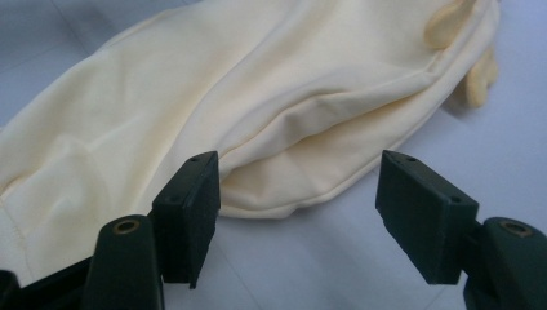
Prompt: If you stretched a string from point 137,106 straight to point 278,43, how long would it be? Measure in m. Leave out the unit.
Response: 0.090

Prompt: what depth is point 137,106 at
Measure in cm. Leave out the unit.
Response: 14.8

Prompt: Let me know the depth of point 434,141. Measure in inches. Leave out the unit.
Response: 6.5

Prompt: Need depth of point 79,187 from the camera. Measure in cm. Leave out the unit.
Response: 12.1

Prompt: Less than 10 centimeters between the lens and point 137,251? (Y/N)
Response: Y

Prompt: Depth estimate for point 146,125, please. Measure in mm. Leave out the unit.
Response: 142

